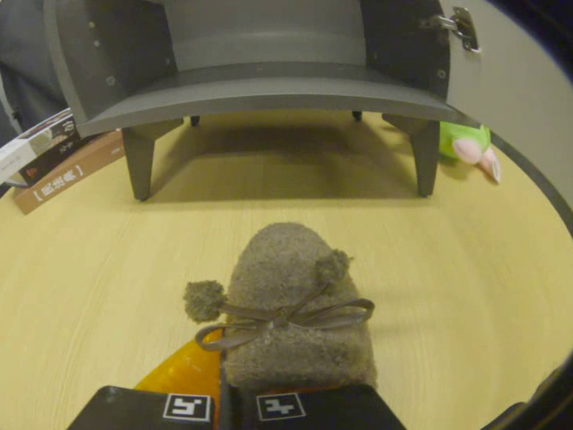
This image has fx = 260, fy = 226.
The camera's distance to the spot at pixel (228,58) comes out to 381 mm.
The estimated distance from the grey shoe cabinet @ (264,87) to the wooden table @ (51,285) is 317 mm.
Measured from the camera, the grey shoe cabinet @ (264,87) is 216 mm away.
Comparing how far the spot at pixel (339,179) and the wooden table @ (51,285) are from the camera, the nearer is the wooden table @ (51,285).
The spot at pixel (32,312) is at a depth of 134 mm.
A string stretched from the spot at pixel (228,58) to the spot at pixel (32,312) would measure 536 mm.
